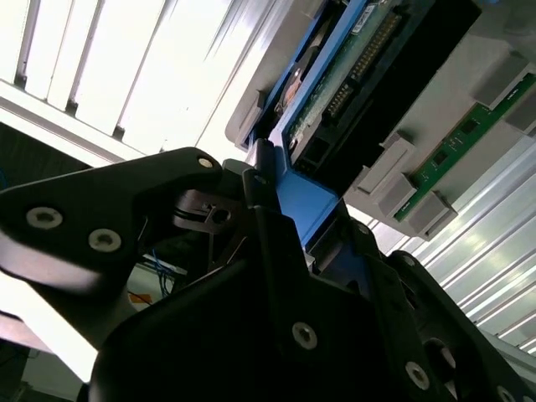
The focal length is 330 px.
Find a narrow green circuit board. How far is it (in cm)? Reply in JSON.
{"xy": [481, 119], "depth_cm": 24.0}
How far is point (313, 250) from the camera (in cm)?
13.2
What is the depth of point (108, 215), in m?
0.074
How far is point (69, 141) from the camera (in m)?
0.277
